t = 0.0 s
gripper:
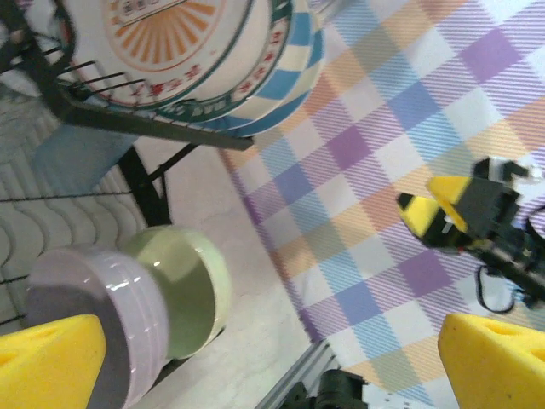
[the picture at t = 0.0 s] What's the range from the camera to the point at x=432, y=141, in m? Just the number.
0.763
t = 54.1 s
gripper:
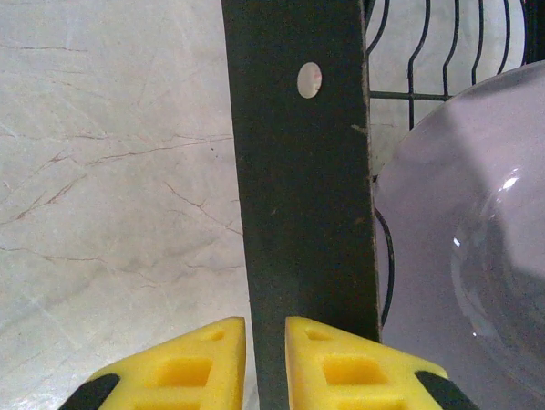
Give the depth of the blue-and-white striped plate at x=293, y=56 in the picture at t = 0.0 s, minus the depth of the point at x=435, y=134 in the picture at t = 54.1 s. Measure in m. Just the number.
0.215
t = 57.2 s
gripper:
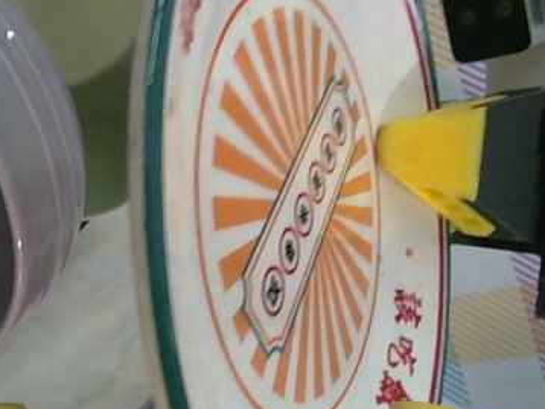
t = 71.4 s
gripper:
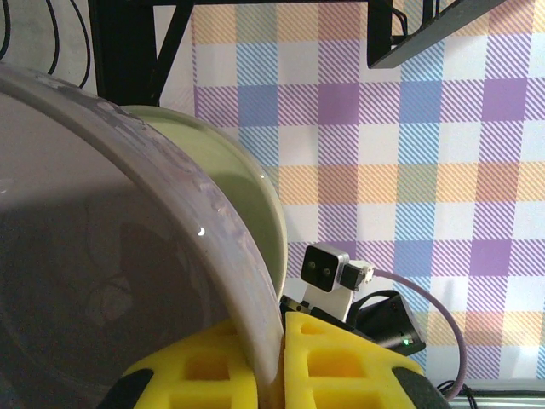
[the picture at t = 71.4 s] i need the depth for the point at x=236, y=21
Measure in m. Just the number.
0.709
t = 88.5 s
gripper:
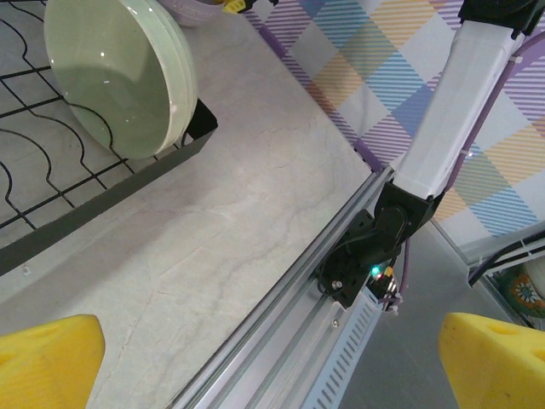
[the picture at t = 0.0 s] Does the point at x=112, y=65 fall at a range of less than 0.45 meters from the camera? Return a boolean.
true
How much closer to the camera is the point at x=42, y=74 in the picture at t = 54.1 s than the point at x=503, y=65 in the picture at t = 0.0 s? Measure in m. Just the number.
0.601
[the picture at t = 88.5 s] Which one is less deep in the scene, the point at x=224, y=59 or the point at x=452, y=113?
point at x=452, y=113
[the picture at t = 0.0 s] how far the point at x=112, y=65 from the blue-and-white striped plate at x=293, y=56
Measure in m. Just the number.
0.180
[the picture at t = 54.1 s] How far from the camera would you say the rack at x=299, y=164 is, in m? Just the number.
0.091
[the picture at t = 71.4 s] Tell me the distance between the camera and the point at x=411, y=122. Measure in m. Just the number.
0.724
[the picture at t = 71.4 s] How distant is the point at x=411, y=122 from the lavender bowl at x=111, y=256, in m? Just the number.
0.734
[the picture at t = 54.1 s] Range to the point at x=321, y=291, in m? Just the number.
0.088
